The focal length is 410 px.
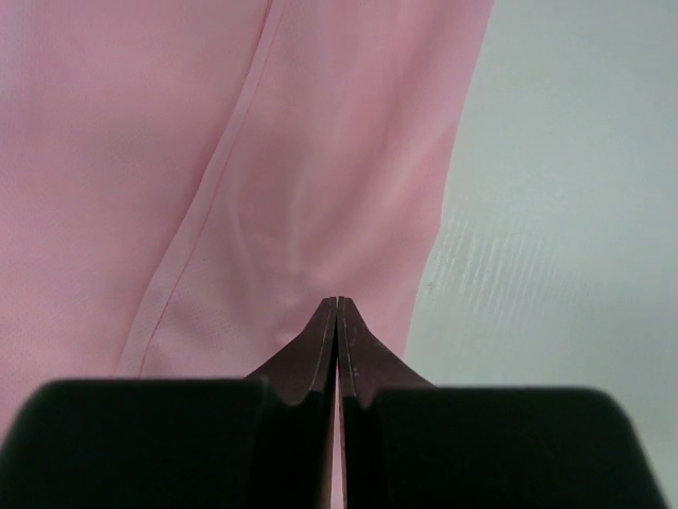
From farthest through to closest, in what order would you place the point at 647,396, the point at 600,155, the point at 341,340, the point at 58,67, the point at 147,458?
1. the point at 647,396
2. the point at 600,155
3. the point at 58,67
4. the point at 341,340
5. the point at 147,458

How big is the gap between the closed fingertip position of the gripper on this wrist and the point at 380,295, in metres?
0.045

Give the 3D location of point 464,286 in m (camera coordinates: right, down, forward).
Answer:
(0.059, 0.013, 0.197)

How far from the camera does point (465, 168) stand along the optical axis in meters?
0.190

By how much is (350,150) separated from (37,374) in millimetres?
156

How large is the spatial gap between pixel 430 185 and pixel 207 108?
10.0cm

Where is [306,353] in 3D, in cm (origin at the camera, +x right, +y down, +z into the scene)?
(-0.8, 2.1, 9.3)

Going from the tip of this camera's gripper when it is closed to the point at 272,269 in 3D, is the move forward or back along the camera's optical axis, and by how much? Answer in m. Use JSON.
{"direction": "forward", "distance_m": 0.025}

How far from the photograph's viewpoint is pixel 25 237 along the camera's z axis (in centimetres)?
15.5

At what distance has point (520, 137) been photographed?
0.193m

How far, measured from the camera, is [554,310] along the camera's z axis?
0.685 ft

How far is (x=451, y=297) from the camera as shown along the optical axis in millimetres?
196

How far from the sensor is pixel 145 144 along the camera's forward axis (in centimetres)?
15.7

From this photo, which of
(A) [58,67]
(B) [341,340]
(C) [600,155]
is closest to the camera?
(B) [341,340]

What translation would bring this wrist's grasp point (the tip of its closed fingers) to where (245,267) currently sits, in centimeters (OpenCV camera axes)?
(-3.8, -1.4, 2.2)

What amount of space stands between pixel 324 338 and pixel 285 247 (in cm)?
7.8

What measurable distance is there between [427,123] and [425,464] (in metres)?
0.177

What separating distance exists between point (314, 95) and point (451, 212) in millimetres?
80

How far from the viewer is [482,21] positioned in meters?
0.182

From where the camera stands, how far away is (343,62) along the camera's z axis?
170 mm

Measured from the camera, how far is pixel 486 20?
0.183m

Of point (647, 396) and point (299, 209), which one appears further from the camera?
point (647, 396)

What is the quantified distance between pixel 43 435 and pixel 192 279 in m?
0.143

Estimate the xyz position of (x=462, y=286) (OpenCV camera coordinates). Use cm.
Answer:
(5.8, 1.3, 19.6)

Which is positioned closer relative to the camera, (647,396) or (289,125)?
(289,125)

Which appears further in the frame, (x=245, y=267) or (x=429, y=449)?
(x=245, y=267)

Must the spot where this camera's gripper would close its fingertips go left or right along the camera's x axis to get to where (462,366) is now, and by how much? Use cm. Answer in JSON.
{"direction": "right", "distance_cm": 6.1}
